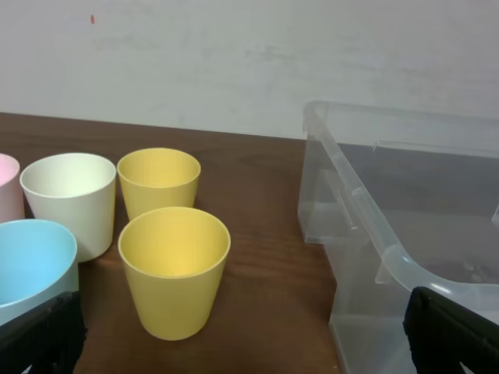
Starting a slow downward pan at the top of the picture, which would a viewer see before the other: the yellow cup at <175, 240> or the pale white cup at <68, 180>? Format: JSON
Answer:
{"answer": "the pale white cup"}
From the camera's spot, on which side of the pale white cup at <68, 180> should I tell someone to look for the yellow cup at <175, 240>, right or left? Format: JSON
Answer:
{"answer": "right"}
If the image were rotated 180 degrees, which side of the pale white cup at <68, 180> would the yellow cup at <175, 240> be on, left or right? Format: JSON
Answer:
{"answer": "left"}
